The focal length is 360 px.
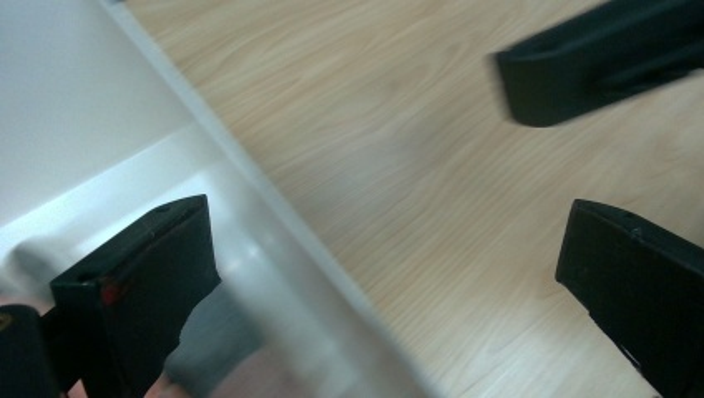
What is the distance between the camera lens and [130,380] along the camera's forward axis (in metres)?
0.062

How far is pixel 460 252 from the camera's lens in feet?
0.934

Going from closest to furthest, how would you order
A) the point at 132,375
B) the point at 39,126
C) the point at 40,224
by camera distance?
the point at 132,375, the point at 39,126, the point at 40,224

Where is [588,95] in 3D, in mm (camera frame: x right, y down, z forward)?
(48, -21, 73)

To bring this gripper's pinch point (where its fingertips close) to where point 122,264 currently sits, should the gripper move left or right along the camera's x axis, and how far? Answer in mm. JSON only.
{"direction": "left", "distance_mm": 48}

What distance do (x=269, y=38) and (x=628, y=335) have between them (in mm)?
377

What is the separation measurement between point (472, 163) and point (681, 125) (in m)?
0.232

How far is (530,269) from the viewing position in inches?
11.17

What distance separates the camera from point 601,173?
328 mm

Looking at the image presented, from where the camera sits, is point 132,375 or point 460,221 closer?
point 132,375

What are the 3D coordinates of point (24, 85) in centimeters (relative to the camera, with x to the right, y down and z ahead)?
(-18.9, -6.6, 20.6)

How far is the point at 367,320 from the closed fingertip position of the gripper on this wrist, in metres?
0.164

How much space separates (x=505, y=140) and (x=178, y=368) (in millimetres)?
322

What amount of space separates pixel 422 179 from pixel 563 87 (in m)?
0.239

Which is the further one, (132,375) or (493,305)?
(493,305)

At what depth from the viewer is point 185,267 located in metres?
0.078

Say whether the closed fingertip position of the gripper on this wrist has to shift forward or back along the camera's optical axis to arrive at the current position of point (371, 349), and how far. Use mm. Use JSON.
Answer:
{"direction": "forward", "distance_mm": 136}

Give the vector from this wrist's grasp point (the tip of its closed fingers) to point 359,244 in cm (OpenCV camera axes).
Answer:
(-0.4, 2.8, 16.7)

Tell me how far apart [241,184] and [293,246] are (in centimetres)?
6.8

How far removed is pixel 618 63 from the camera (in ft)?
0.223

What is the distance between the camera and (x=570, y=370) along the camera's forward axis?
0.254 m

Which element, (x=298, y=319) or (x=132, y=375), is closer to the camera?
(x=132, y=375)

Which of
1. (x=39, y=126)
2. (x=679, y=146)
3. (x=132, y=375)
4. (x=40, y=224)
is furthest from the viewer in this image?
(x=679, y=146)

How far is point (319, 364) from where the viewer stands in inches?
9.50

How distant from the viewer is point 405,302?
0.869 feet

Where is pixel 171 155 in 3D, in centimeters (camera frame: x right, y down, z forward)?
(-15.0, -3.7, 29.9)

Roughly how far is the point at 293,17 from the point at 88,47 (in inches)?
8.56
